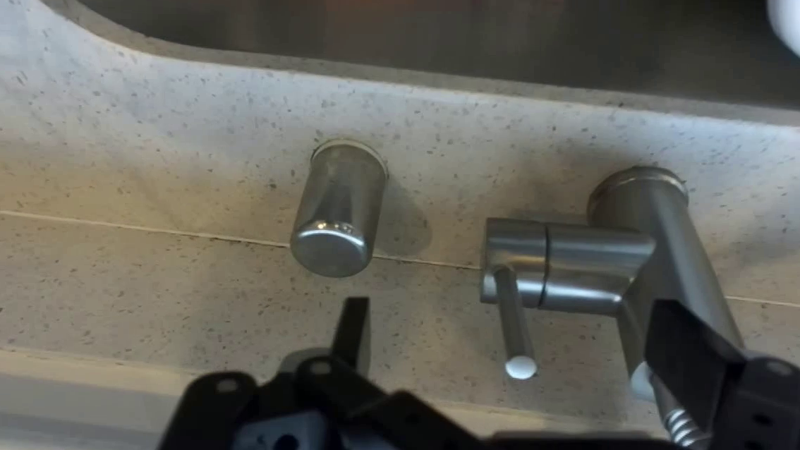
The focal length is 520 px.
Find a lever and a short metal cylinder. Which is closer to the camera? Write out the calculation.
Lever: pixel (514, 324), depth ≈ 19.3 cm
Short metal cylinder: pixel (339, 211), depth ≈ 25.6 cm
Compare the depths: 19.3 < 25.6
Closer: lever
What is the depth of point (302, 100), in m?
0.275
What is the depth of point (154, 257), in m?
0.341
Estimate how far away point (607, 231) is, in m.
0.249
